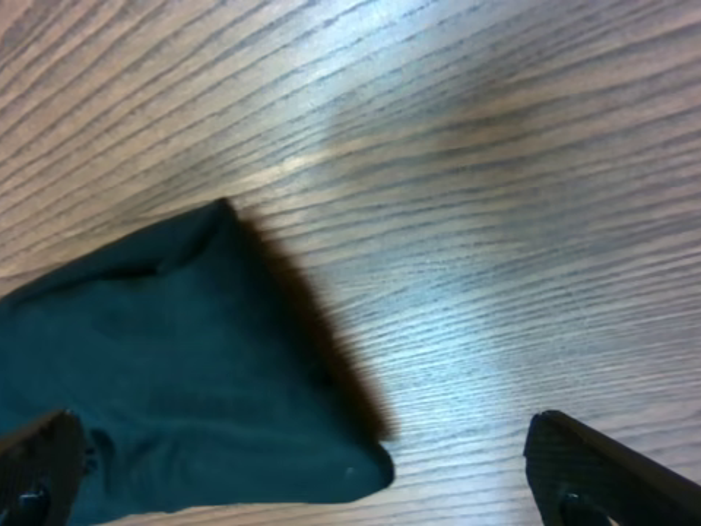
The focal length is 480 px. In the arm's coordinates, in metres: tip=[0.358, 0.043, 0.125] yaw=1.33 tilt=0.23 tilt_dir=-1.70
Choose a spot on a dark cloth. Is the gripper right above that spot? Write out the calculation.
Dark cloth: at (154, 341)
Going straight down, the gripper lands at: (374, 212)
Error right in the picture: about -0.100 m
Error up in the picture: about -0.066 m
Picture right, in the arm's axes = (cos(yaw), sin(yaw)) = (cos(1.33), sin(1.33)) = (0.238, 0.971)
Picture up, in the arm's axes = (-sin(yaw), cos(yaw)) = (-0.971, 0.238)
Move = error right * picture right + error up * picture up = -0.100 * (0.238, 0.971) + (-0.066) * (-0.971, 0.238) = (0.040, -0.113) m
Goal = tip + move = (0.358, 0.043) + (0.040, -0.113) = (0.398, -0.070) m
Distance to move = sqrt(0.040^2 + (-0.113)^2) = 0.120 m
Lined up (within 0.02 m)? 0.120 >= 0.02, so no
